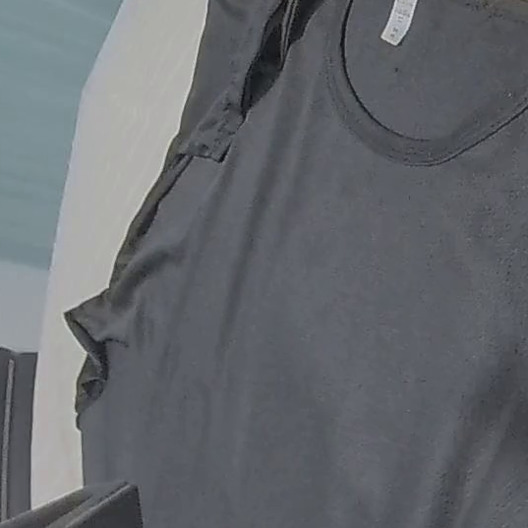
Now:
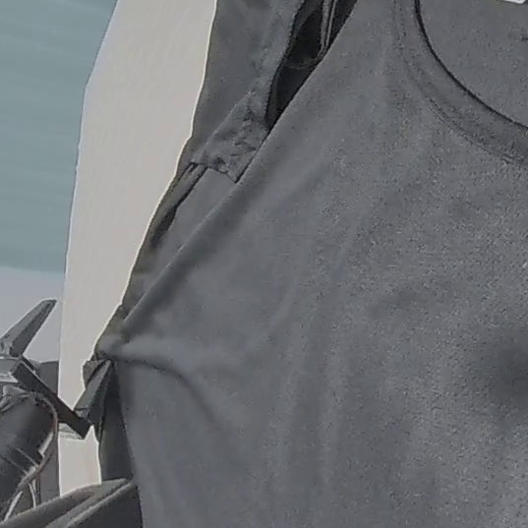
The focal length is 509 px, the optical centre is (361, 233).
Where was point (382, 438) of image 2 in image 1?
[286, 351]
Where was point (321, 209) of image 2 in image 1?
[261, 190]
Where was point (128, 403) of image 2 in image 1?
[103, 363]
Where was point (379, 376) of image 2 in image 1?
[287, 306]
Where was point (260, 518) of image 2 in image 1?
[200, 433]
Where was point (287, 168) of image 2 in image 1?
[242, 160]
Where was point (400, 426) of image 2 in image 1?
[297, 341]
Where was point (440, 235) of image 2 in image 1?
[332, 205]
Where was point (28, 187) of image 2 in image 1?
[19, 178]
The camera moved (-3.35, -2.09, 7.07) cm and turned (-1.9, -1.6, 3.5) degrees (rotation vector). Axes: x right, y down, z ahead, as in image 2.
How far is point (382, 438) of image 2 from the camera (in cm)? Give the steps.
In image 1: (286, 351)
Lens distortion: too large to triangulate
Depth ~ 17.0 cm
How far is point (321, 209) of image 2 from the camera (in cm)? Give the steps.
In image 1: (261, 190)
Lens distortion: small
Without the rotation = (261, 190) rotated by (1.9, 1.6, -3.5) degrees = (272, 179)
Shift in x = 272 - 321 = -49 px
Pixels from centre = 272 - 361 = -89 px
Depth = (focal length * move right - pixels from centre * move ahead) / shift = (509 * (-3.35) - (-89) * 7.07) / (-49) = (-1705.15 - (-629.23)) / (-49) = -1075.92 / (-49) = 22.0 cm
